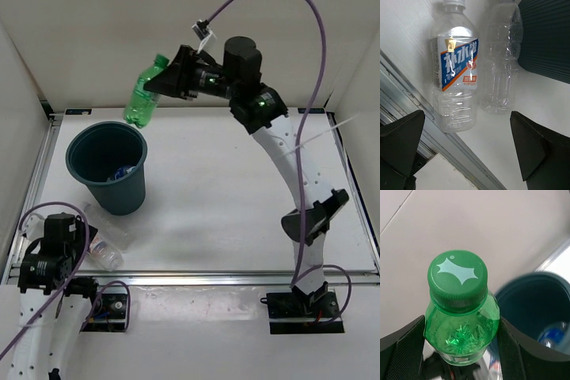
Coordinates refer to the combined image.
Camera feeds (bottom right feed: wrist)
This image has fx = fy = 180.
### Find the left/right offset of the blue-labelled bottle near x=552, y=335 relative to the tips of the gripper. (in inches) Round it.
10 right

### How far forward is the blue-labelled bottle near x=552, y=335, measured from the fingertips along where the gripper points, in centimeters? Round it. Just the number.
16

